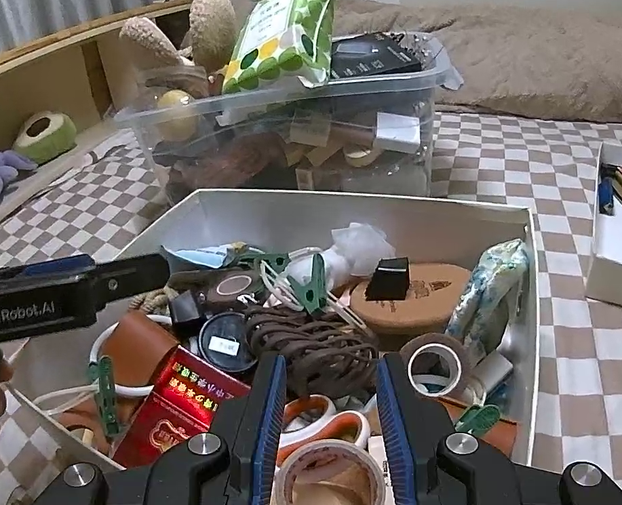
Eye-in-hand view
Question: What's the z-distance of the tape roll at pixel (329, 491) from the camera? Answer in a sentence.
Answer: The camera is 0.172 m from the tape roll at pixel (329, 491).

Question: Is it the spot at pixel (53, 327) or the spot at pixel (237, 467) that's closer to the camera? Answer in a sentence.
Answer: The spot at pixel (237, 467) is the nearer one.

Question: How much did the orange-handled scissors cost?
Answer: The photo can't show what the scissors cost, so I can't tell.

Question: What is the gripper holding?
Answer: Nothing clearly held

Question: which one is more distant the spot at pixel (164, 478) or the spot at pixel (176, 329)
Tell me briefly.
Answer: The spot at pixel (176, 329), by depth.

Question: depth check: the spot at pixel (367, 190) vs the spot at pixel (225, 425), which is farther
Answer in a sentence.
Answer: The spot at pixel (367, 190), it's more distant.

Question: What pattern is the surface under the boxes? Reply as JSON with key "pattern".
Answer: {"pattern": "checkered"}

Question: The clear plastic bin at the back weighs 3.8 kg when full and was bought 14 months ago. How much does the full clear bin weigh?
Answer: The full clear bin weighs 3.8 kg.

